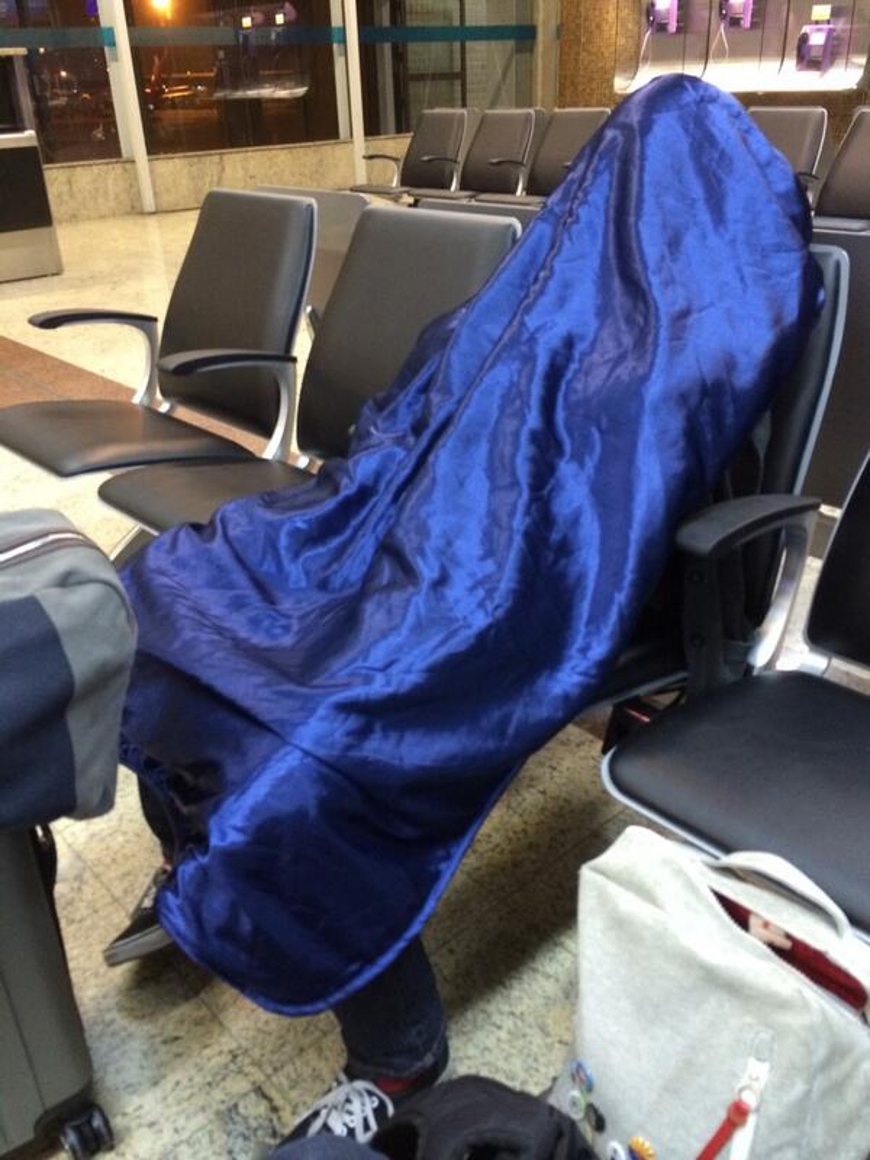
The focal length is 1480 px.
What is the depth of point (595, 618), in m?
1.75
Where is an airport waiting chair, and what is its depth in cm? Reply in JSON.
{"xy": [759, 563], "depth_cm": 190.8}
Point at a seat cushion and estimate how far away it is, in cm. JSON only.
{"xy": [193, 489], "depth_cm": 238.4}
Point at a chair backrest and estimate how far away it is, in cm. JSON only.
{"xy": [799, 419], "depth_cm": 186.6}
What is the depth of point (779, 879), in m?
1.51
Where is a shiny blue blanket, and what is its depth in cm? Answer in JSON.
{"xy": [457, 556], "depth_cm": 177.6}
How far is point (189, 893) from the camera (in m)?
1.58
